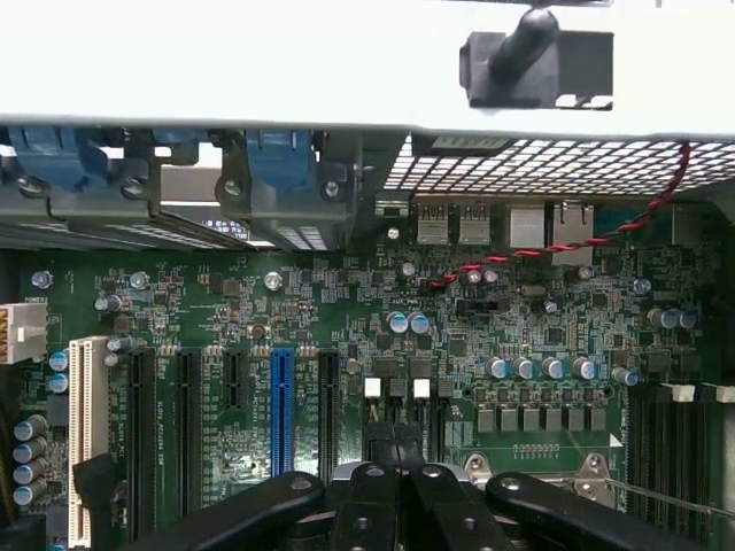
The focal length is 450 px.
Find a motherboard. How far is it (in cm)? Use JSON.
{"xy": [250, 367], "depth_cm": 20.1}
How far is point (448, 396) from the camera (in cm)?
18.6
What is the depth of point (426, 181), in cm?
15.5
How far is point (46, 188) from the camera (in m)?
0.091
